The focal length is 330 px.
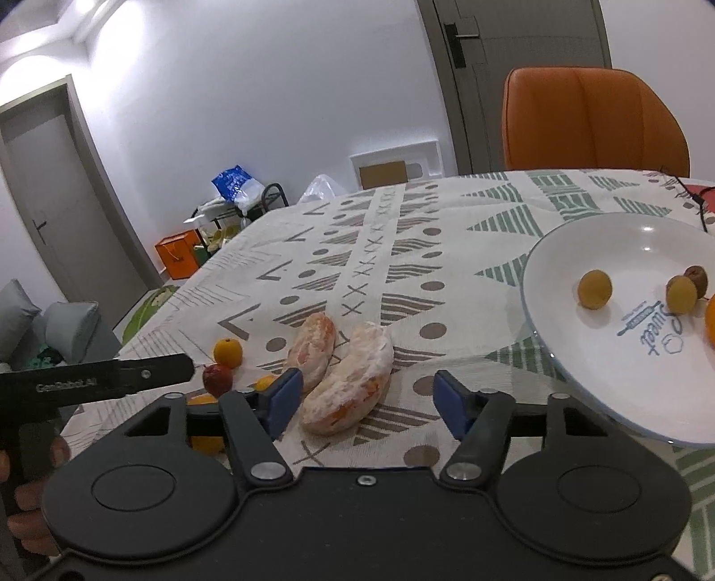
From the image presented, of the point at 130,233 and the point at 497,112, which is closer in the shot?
the point at 497,112

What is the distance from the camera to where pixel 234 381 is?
237mm

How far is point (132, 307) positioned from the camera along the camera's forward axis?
2245 millimetres

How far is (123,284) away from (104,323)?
1.264 metres

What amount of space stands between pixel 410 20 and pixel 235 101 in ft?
3.459

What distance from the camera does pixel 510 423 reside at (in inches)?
2.99

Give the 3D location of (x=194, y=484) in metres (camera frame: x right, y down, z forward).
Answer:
(-0.031, 0.034, 0.047)

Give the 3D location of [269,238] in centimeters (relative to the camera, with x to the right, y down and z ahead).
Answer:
(-13.7, -8.0, 45.2)

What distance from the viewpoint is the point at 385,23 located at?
1.167m

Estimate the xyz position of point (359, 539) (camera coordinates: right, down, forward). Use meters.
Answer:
(-0.001, 0.037, 0.041)

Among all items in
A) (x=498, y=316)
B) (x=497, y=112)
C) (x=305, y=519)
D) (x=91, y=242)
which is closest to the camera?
(x=305, y=519)

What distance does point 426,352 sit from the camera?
0.212 m

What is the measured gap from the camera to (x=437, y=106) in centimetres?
138.2

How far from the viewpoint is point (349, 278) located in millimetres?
297

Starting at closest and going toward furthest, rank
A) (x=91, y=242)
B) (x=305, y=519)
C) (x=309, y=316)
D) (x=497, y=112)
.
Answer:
(x=305, y=519)
(x=309, y=316)
(x=497, y=112)
(x=91, y=242)

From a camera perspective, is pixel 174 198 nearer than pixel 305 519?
No

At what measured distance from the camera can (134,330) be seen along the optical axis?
1.920 metres

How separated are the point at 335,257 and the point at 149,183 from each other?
2466 millimetres

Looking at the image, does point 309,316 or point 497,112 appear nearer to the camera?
point 309,316

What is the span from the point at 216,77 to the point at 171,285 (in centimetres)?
160.2

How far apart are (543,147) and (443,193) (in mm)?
317

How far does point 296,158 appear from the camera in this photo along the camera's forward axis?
1719 mm

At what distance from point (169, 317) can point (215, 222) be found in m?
1.779
